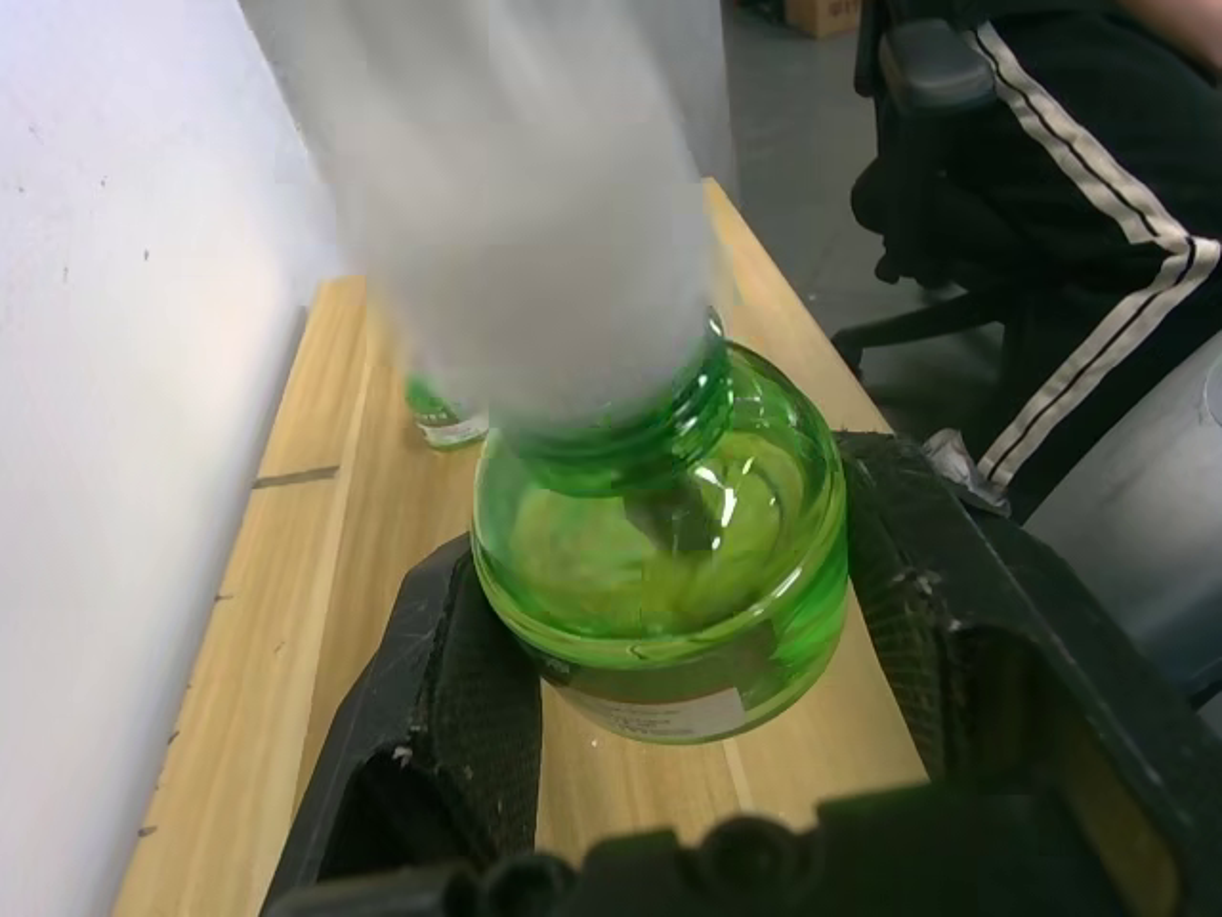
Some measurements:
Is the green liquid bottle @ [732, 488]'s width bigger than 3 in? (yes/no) no
